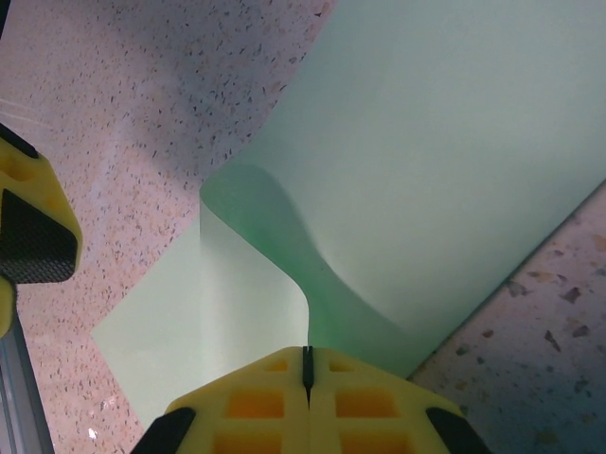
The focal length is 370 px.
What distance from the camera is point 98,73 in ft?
0.81

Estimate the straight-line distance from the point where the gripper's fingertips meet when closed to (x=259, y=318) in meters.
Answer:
0.04

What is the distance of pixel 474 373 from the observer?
83 mm

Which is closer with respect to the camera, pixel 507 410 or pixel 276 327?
pixel 507 410

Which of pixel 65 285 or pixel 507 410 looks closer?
pixel 507 410

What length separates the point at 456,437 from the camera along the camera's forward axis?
0.178 ft

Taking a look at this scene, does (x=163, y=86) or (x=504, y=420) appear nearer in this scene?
(x=504, y=420)

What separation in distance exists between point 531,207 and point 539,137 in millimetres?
16

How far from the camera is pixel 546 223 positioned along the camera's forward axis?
0.256 ft

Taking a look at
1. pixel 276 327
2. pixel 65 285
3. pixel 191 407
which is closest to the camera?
pixel 191 407

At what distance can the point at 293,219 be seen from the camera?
123mm

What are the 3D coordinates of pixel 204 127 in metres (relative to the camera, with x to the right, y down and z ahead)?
(-0.044, -0.045, 0.161)

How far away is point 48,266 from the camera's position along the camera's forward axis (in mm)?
101

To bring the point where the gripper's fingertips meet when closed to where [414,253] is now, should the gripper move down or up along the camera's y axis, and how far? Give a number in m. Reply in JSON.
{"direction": "up", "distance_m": 0.029}

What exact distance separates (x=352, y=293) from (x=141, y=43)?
7.67 inches

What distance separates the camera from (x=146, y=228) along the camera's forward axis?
0.597 feet

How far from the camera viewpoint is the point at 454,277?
0.292ft

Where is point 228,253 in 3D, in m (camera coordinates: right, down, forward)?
(-0.029, 0.009, 0.141)

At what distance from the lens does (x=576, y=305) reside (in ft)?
0.24

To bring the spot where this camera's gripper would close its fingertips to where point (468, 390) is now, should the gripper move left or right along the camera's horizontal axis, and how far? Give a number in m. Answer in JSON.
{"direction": "right", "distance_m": 0.036}

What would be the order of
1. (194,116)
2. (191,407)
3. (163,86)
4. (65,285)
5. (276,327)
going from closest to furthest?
(191,407) < (276,327) < (194,116) < (163,86) < (65,285)

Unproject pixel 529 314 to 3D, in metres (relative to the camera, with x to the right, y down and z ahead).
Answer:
(0.048, 0.018, 0.078)

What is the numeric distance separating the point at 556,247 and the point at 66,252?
0.12 m

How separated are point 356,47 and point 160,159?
11.2 cm

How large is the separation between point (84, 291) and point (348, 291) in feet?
0.60

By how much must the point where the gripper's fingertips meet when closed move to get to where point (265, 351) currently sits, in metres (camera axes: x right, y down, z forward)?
(-0.014, 0.005, 0.029)
